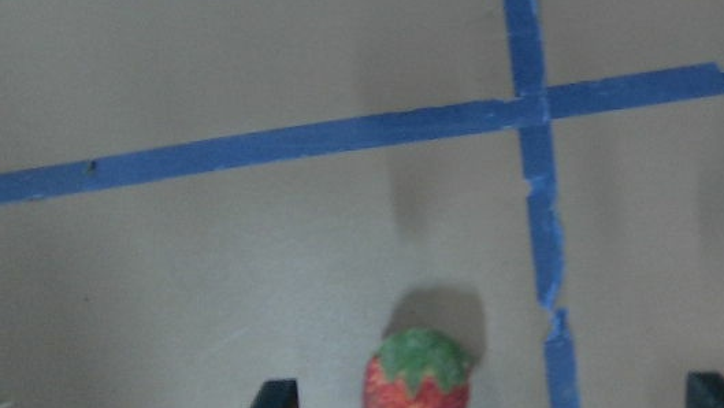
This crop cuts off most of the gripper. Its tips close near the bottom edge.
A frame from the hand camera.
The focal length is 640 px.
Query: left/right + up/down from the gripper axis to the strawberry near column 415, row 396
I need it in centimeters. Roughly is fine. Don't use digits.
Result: left by two centimetres / down by one centimetre
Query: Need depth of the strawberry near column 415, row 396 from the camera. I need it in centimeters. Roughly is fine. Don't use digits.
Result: seventeen centimetres
